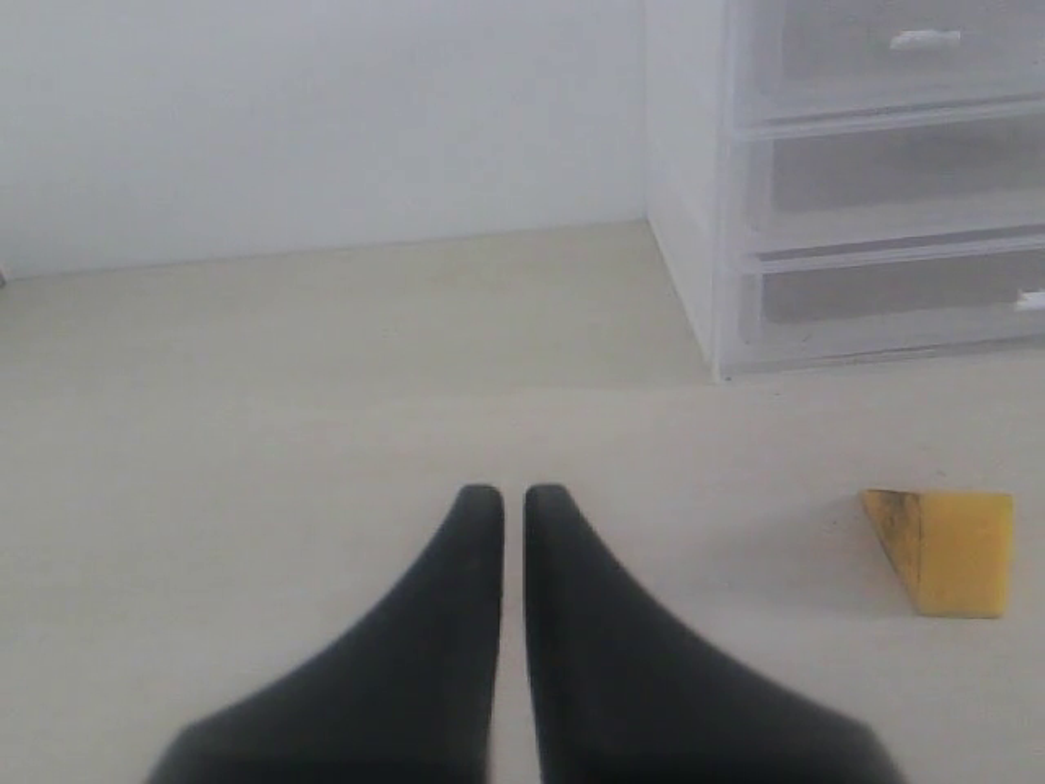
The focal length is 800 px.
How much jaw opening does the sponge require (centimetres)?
4.9 centimetres
